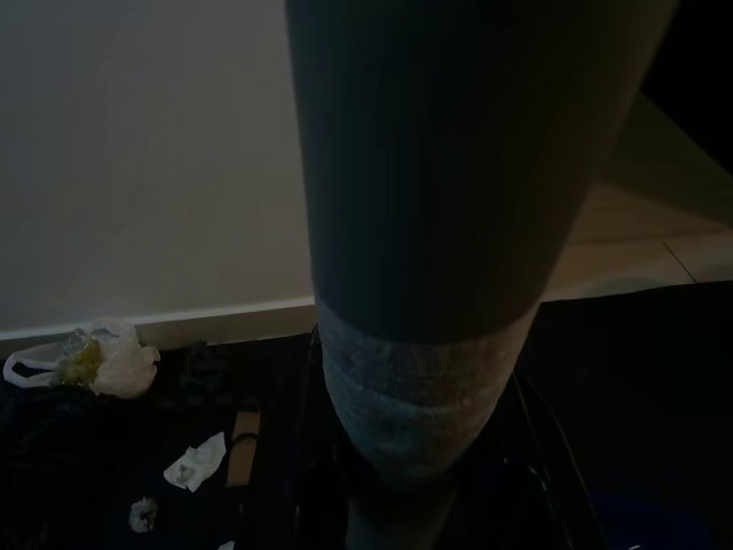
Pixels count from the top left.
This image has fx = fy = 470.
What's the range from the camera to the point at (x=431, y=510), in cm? Roughly 7.7 centimetres from the viewpoint.
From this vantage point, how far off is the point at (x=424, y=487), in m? It's about 0.070 metres away.
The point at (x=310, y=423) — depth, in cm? 6.4 centimetres.
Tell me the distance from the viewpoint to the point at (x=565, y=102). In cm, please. Approximately 4.2 centimetres.
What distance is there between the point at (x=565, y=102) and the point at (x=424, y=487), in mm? Around 56 millimetres, point to point.
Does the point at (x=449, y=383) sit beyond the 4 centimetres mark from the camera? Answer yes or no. yes
